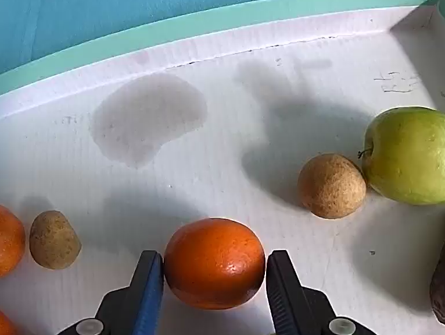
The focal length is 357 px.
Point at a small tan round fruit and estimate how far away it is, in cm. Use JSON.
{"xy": [331, 187], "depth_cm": 12.4}
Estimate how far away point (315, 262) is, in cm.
13.6
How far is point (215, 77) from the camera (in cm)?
17.7
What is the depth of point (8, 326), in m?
0.129
